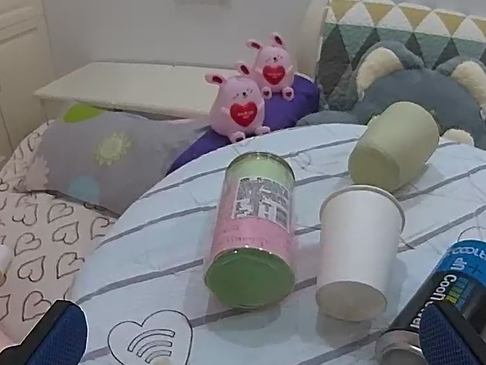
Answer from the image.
With the camera turned upside down around its lens axis, which side of the sage-green cup at column 391, row 153 would the green-and-pink canister be on, left or right?
Right.
If the green-and-pink canister were slid straight toward the white paper cup at column 363, row 218, would it move left or right across the image?
Right.
